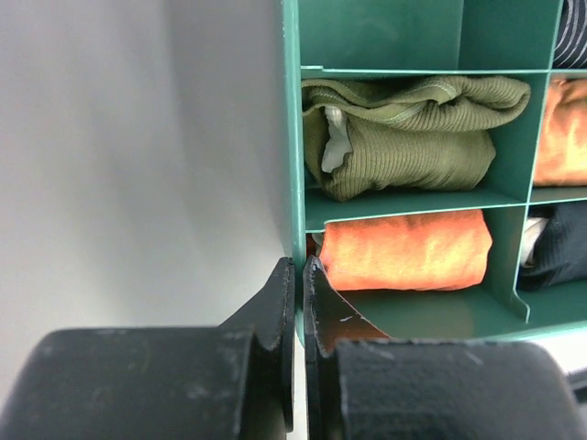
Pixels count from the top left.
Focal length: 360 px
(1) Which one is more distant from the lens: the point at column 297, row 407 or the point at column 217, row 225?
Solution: The point at column 297, row 407 is deeper.
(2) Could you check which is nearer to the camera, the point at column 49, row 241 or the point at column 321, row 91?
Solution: I'd say the point at column 321, row 91.
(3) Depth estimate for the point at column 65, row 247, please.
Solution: Roughly 20.7 cm from the viewpoint.
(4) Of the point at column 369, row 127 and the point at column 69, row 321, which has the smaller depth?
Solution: The point at column 369, row 127.
